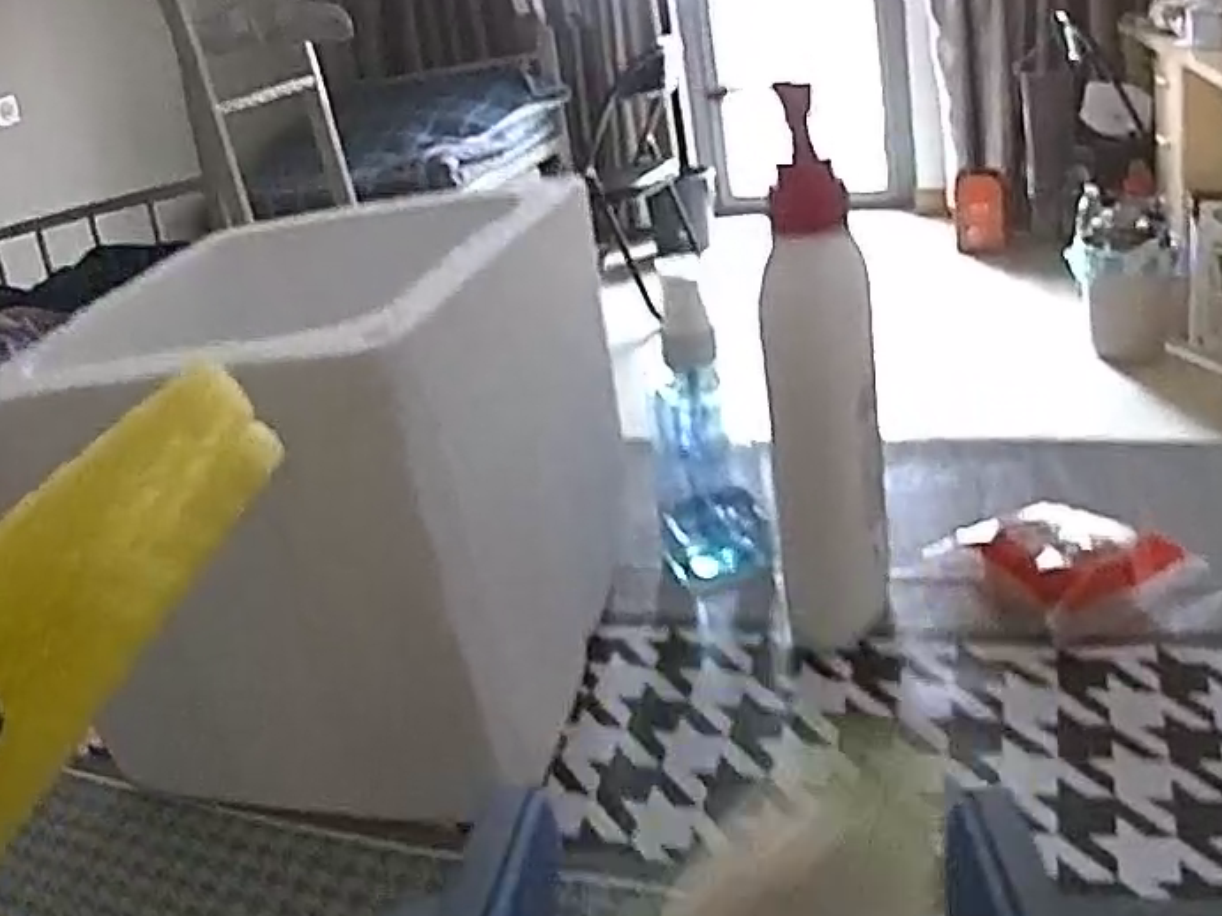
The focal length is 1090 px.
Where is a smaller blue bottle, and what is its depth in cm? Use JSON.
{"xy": [711, 522], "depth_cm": 42.6}
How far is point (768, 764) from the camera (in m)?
0.339
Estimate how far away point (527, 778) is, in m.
0.329
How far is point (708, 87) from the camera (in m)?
3.684
